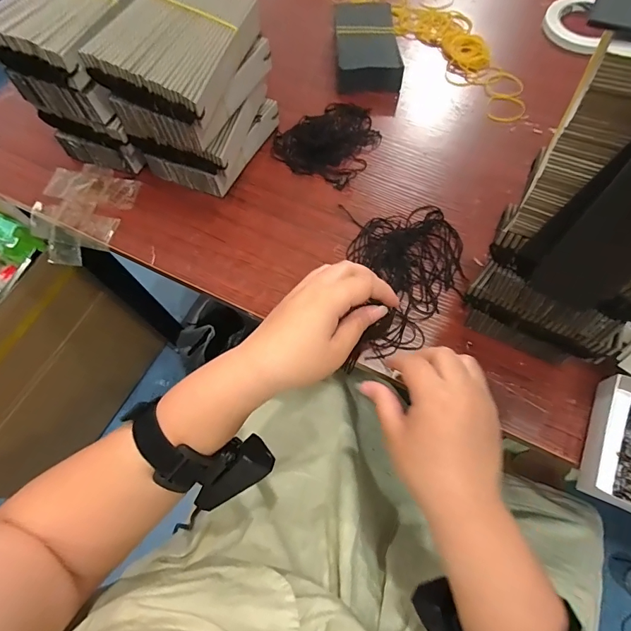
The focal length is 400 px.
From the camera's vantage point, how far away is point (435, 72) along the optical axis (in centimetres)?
52.7

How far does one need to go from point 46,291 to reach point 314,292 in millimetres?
654

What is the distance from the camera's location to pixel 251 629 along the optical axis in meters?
0.27

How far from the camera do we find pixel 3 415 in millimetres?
783

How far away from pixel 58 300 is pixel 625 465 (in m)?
0.87

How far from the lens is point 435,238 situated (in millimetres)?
418

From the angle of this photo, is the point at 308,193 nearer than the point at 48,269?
Yes

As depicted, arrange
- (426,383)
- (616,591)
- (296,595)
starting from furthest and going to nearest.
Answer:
(616,591) → (296,595) → (426,383)

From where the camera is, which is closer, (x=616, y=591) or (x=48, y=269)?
(x=48, y=269)

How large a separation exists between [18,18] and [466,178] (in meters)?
0.46

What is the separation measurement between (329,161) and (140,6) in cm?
21.9

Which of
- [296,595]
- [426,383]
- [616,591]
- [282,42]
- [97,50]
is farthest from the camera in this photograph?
[616,591]

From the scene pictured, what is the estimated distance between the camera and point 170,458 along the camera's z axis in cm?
29.4

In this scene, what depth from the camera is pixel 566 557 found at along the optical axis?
1.539ft

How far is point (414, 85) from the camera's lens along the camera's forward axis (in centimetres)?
52.1

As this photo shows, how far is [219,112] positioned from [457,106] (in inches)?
11.84

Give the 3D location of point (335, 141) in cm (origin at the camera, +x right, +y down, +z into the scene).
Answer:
(2.4, -20.1, 46.8)

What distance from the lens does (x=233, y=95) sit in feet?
1.30

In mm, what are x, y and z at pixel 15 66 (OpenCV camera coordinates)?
(-275, -229, 384)

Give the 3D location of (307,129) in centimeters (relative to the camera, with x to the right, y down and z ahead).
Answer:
(-0.9, -22.2, 48.6)

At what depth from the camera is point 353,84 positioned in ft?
1.68

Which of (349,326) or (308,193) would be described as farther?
(308,193)

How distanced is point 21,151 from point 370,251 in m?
0.47
